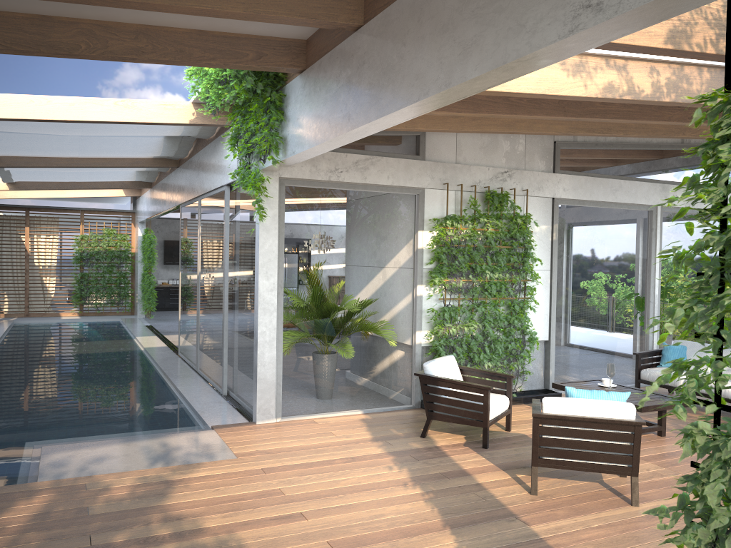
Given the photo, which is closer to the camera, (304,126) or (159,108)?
(304,126)

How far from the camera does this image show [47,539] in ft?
12.9

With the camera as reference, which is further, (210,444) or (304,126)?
(210,444)

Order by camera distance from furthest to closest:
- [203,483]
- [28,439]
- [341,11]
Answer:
[28,439]
[203,483]
[341,11]

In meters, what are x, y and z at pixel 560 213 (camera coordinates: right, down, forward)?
(2.62, -0.81, 8.54)

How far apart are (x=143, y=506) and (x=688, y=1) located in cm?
440

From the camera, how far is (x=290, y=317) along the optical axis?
274 inches

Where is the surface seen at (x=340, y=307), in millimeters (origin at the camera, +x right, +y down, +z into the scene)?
(-288, 378, 7203)

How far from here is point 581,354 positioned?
8772 millimetres

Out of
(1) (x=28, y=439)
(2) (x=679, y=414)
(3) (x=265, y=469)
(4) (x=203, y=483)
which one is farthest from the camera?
(1) (x=28, y=439)

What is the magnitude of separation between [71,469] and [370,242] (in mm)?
3816

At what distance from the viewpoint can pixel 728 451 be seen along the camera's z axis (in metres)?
1.94

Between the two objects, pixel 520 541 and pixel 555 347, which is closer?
pixel 520 541

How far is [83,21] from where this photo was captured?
473 cm

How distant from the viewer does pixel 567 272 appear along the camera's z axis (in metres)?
8.62

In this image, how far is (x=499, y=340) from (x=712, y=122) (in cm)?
598

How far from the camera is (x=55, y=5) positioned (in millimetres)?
4448

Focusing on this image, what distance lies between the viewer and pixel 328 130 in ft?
16.2

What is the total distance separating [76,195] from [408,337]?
1282 centimetres

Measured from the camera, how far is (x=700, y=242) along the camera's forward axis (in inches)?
82.6

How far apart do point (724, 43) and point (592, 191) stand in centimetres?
430

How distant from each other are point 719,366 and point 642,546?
2.47 metres

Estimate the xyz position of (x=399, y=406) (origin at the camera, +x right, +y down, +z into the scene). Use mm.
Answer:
(405, 1583, 7568)
